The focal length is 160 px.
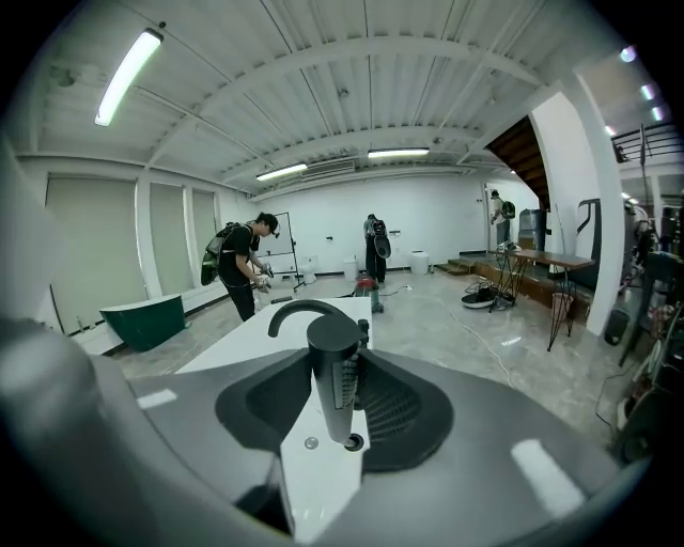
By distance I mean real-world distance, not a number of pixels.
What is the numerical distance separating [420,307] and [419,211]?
9.684ft

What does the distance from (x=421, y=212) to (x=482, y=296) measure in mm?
2930

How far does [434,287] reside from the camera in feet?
8.788

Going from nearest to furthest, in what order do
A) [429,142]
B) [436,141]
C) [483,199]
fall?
[436,141]
[429,142]
[483,199]

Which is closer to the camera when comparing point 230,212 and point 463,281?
point 463,281

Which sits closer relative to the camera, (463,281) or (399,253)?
(463,281)

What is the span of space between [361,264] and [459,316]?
9.943 ft

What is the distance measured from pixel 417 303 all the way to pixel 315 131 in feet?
10.952

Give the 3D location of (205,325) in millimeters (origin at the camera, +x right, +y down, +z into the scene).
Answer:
(-2199, 927, 2115)

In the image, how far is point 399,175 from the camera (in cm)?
381.0

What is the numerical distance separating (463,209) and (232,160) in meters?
5.781

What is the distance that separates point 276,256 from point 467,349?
4723mm

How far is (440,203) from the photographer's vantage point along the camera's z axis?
3768 millimetres

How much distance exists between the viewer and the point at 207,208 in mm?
3157

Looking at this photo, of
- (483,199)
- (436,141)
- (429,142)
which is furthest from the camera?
(483,199)

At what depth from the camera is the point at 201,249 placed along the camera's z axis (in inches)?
118.69

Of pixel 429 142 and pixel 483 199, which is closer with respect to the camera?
pixel 429 142

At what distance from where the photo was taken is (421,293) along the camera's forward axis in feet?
8.332

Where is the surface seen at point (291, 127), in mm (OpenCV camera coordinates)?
(-813, -2348, 2118)

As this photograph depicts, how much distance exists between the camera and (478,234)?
3715mm

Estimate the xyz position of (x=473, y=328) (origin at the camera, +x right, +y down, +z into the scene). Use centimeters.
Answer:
(141.6, 63.4, 136.7)

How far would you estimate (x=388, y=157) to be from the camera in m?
3.456

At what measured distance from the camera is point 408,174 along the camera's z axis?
147.46 inches
